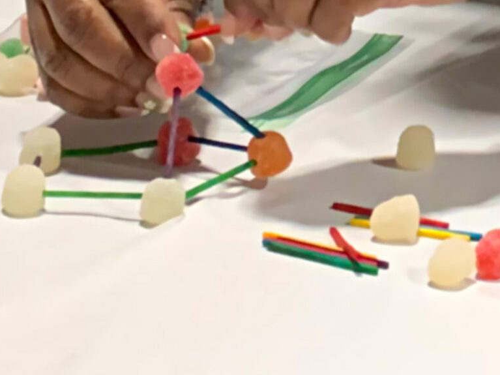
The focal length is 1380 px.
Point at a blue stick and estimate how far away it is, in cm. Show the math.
Pixel: (229, 113)
Opposite edges: (197, 89), (264, 136)
Span in the image = sqrt((264 - 197)^2 + (136 - 89)^2) = 82 px
Actual span ≈ 3.7 cm
Distance from the camera = focal length * actual span / span in the image = 1380 * 3.7 / 82 = 62.3 cm
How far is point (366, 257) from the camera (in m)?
0.540
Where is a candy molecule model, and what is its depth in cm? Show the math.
Pixel: (165, 145)
Opposite edges: (6, 183), (278, 133)
Span in the image = sqrt((278 - 6)^2 + (183 - 133)^2) = 277 px
Actual span ≈ 12.2 cm
Distance from the camera = focal length * actual span / span in the image = 1380 * 12.2 / 277 = 60.8 cm
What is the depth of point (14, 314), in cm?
50.1
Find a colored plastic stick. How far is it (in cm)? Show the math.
Pixel: (107, 149)
Opposite edges: (62, 154), (156, 144)
Span in the image = sqrt((156 - 62)^2 + (154 - 144)^2) = 95 px
Actual span ≈ 4.4 cm
Distance from the camera = focal length * actual span / span in the image = 1380 * 4.4 / 95 = 63.9 cm
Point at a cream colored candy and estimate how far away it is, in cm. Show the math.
Pixel: (396, 220)
Opposite edges: (374, 234), (418, 206)
Span in the image = sqrt((418 - 374)^2 + (234 - 206)^2) = 52 px
Actual span ≈ 2.1 cm
Distance from the camera = focal length * actual span / span in the image = 1380 * 2.1 / 52 = 55.7 cm
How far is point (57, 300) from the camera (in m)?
0.510
